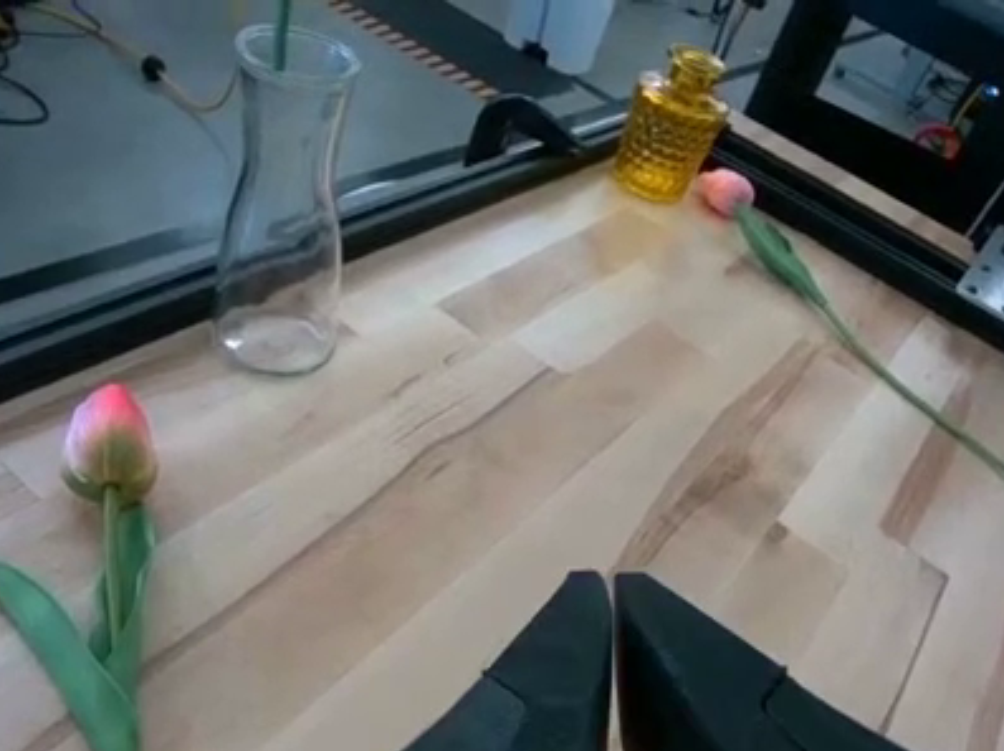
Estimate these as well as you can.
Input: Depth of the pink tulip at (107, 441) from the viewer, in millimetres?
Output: 296 millimetres
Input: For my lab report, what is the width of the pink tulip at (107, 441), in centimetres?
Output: 3.0 centimetres
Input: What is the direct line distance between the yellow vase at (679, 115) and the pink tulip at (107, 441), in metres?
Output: 0.459 metres
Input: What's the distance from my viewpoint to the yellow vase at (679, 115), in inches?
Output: 23.1 inches
